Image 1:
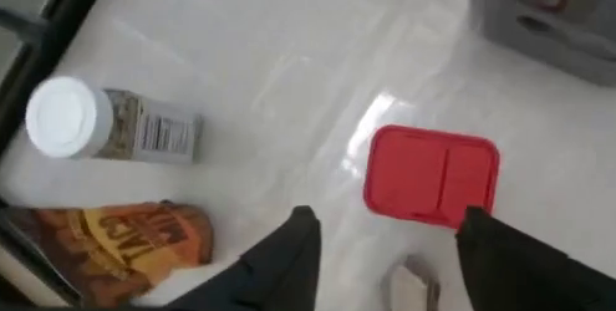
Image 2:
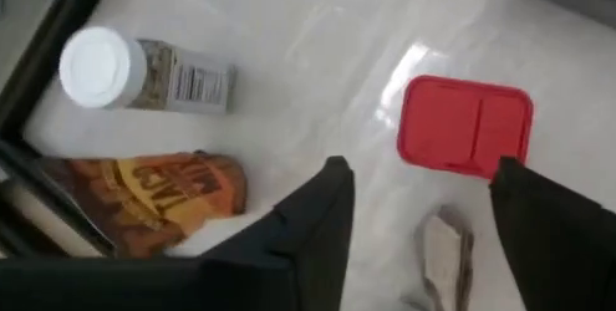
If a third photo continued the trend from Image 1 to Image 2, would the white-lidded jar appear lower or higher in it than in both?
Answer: higher
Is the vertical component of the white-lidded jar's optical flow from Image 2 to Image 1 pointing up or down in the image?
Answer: down
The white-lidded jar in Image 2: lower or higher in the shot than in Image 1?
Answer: higher
